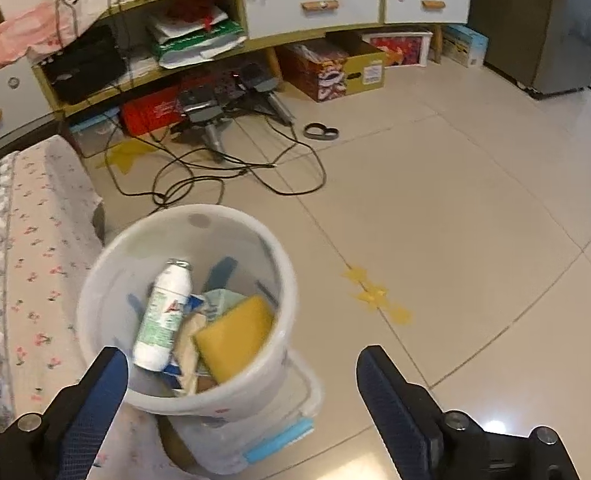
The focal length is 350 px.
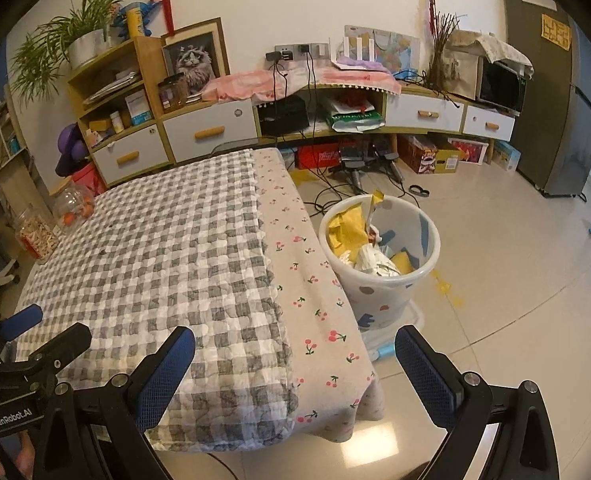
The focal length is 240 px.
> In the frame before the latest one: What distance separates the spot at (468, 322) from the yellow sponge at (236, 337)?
Best guess: 459 mm.
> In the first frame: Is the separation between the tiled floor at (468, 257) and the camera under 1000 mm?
yes
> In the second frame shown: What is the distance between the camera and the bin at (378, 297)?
About 330 mm from the camera.
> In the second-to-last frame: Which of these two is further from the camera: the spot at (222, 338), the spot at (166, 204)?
Probably the spot at (166, 204).
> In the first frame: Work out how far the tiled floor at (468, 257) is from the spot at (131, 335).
Looks like 630 mm.
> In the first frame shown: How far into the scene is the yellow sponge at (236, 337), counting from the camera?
The yellow sponge at (236, 337) sits about 312 mm away.
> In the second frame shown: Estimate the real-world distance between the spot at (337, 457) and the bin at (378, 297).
My estimate is 369 mm.
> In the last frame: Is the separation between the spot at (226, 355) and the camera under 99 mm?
no
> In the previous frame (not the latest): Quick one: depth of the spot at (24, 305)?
I'd say 245 mm.
